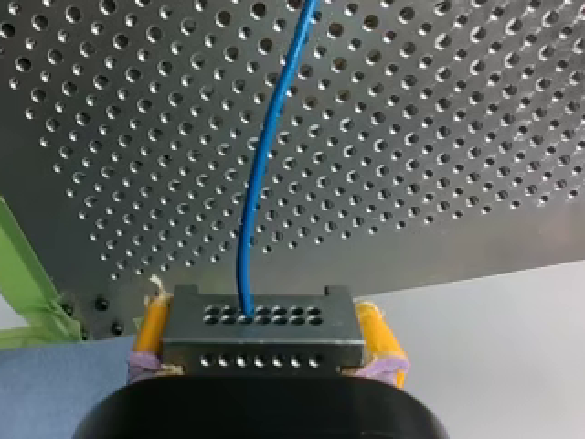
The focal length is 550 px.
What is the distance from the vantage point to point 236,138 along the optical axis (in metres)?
0.355

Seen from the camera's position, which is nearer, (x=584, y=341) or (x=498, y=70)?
(x=498, y=70)

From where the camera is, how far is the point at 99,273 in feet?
1.367

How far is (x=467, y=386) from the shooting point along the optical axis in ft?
1.805

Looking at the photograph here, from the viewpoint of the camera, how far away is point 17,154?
0.350 m

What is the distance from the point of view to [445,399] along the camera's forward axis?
0.565 meters

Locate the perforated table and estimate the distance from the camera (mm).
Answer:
(434, 138), 367 mm

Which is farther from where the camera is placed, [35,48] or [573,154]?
[573,154]

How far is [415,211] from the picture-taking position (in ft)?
1.330

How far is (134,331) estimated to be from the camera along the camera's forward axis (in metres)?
0.458

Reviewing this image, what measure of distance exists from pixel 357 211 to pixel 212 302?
0.286 meters

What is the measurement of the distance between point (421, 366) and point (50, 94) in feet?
1.293

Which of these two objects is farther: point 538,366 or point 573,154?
point 538,366

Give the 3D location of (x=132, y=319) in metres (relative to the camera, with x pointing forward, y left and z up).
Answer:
(0.449, 0.133, -0.083)

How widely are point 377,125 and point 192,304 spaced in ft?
0.863

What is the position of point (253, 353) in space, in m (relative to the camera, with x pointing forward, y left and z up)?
(0.110, 0.008, -0.027)

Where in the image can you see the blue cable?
[256,182]

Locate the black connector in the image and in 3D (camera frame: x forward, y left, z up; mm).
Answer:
(262, 341), at (109, 6, -24)

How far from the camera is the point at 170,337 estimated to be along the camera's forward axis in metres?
0.109

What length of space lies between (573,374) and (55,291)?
1.573 ft
